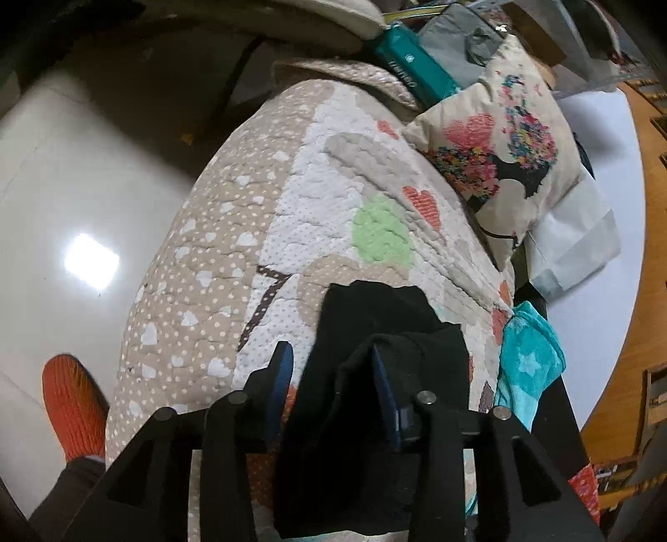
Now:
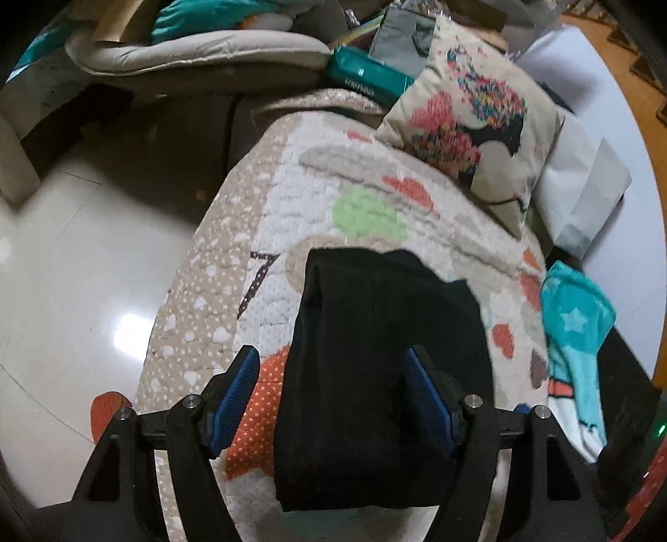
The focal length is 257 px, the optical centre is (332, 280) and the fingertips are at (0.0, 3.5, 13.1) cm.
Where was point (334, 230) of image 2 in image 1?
[352, 250]
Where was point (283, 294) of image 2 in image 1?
[291, 326]
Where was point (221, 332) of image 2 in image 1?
[218, 364]
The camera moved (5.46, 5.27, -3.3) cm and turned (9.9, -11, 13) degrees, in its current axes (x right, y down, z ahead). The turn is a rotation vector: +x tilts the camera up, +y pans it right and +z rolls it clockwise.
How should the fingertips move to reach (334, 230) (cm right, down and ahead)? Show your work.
Same point in image 1: (352, 250)
Lens distortion: small
Without the rotation = (352, 250) rotated by (-9.9, 11, -13) degrees = (400, 285)
Disparity in x = 400 - 334 = 66 px
Pixels from centre = 400 - 332 = 68 px
Depth = (focal length * move right - pixels from centre * move ahead) / disparity = (257 * 5.46 - 68 * (-3.3)) / 66 = (1403.22 - (-224.4)) / 66 = 1627.62 / 66 = 24.7 cm
Right of the camera = (x - centre x) * depth / focal length = (334 - 332) * 24.7 / 257 = 0.2 cm
Down from the camera = (y - centre y) * depth / focal length = (230 - 280) * 24.7 / 257 = -4.8 cm
From the fingertips = (right, down, depth) - fingertips = (0.2, -4.8, 24.7) - (0.0, 3.5, 13.1) = (0.2, -8.3, 11.6) cm
Would the fingertips close on that exact spot? no
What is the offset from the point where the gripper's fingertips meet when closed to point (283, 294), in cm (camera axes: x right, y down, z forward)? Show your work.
Same point in image 1: (291, 326)
Lens distortion: small
Without the rotation = (291, 326) rotated by (-9.9, 11, -13) degrees = (357, 376)
Disparity in y = 376 - 294 = 82 px
Pixels from centre = 376 - 280 = 96 px
Depth = (focal length * move down - pixels from centre * move ahead) / disparity = (257 * 5.27 - 96 * (-3.3)) / 82 = (1354.39 - (-316.8)) / 82 = 1671.19 / 82 = 20.4 cm
Right of the camera = (x - centre x) * depth / focal length = (283 - 332) * 20.4 / 257 = -3.9 cm
Down from the camera = (y - centre y) * depth / focal length = (294 - 280) * 20.4 / 257 = 1.1 cm
From the fingertips = (right, down, depth) - fingertips = (-3.9, 1.1, 20.4) - (0.0, 3.5, 13.1) = (-3.9, -2.4, 7.3) cm
Would the fingertips close on that exact spot? no
